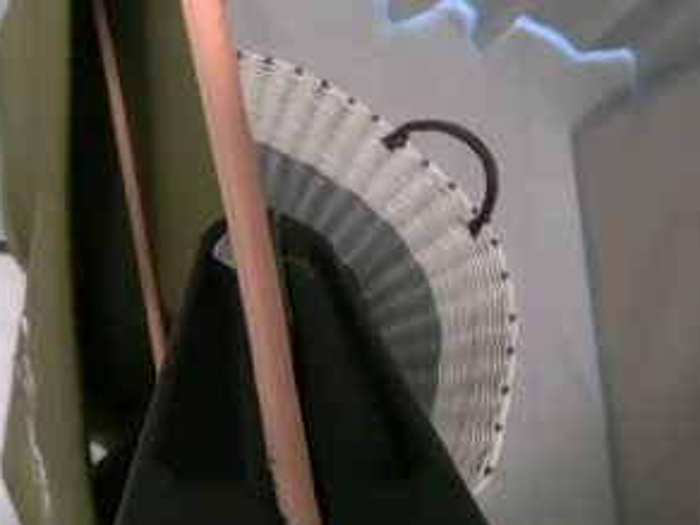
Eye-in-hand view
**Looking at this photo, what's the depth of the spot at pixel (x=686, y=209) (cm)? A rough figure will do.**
145 cm, roughly.

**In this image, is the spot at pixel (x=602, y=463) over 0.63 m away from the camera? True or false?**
true

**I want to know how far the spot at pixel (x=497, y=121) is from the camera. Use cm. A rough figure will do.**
It's 163 cm away.

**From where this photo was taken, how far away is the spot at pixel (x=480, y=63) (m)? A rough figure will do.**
That's 1.66 m.

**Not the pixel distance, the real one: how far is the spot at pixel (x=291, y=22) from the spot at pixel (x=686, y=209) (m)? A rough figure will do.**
I'd say 0.77 m.

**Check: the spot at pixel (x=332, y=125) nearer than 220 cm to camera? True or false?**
true

